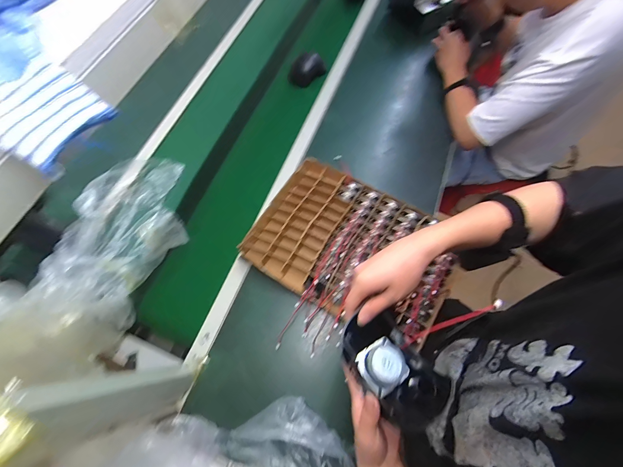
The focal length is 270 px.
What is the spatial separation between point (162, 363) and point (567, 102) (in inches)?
46.00

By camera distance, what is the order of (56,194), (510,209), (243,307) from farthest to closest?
(56,194) → (243,307) → (510,209)

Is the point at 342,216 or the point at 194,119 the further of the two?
the point at 194,119

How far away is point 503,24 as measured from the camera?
83.1 cm

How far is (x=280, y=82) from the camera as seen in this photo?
3.248 feet

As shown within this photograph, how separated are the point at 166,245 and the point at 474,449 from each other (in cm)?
73.0

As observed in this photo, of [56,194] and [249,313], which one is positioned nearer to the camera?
[249,313]

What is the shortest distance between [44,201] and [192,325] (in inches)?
20.51

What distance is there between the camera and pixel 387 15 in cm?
96.8

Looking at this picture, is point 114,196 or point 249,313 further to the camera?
point 114,196

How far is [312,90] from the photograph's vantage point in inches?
40.08

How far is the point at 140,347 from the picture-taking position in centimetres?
68.6

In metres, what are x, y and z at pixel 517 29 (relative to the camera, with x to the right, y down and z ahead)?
(0.596, -0.592, 0.783)

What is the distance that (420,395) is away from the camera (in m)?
0.304

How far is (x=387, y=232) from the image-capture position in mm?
636

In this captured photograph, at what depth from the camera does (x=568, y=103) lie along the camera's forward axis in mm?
657

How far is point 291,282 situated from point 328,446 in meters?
0.316

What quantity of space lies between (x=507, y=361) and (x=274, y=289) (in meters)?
0.468

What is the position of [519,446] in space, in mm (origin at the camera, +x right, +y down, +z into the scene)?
(200, 205, 260)

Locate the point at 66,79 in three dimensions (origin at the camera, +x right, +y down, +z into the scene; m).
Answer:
(-0.208, -0.131, 0.229)

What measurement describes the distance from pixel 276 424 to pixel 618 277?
1.826 ft

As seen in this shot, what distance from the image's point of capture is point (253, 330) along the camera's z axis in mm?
636

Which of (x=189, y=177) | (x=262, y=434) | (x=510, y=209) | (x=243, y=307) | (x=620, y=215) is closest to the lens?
(x=620, y=215)
